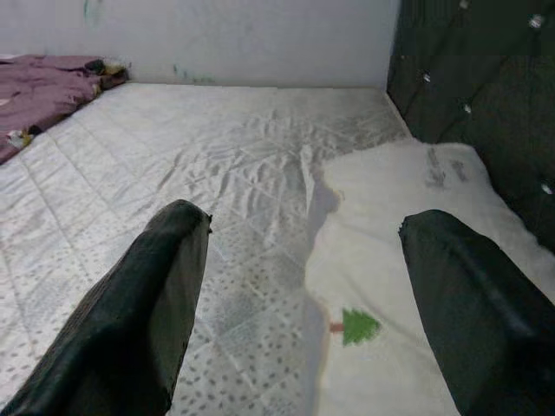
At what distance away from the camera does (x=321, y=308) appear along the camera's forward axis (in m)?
0.419

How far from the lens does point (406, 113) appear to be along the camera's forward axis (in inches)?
43.66

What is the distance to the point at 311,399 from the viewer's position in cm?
36.2

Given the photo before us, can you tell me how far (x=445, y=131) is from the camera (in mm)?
822

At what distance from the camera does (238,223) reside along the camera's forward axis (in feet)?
2.363

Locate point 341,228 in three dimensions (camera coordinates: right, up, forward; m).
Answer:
(0.086, -0.033, 0.482)

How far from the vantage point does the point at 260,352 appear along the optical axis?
1.599 ft

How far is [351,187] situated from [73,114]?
106.3 centimetres

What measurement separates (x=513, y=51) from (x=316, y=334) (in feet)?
1.812

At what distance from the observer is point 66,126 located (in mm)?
1107

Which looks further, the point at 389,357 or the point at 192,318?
the point at 389,357

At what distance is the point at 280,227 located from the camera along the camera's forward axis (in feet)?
2.330

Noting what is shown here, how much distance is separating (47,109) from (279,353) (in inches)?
43.66

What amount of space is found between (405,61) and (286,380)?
104.8cm

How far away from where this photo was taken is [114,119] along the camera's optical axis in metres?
1.153

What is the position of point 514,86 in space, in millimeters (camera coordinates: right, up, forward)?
(383, 192, 572)

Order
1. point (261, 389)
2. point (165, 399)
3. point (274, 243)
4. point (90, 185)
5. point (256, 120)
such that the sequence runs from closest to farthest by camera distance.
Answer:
1. point (165, 399)
2. point (261, 389)
3. point (274, 243)
4. point (90, 185)
5. point (256, 120)

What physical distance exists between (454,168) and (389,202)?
0.158m

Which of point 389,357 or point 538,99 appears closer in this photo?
point 389,357

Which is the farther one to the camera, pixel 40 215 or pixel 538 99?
pixel 40 215

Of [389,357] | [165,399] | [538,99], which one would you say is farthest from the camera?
[538,99]

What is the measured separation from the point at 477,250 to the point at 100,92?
152.7 centimetres

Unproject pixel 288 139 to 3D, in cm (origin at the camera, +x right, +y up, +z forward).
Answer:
(2.9, 18.8, 103.0)
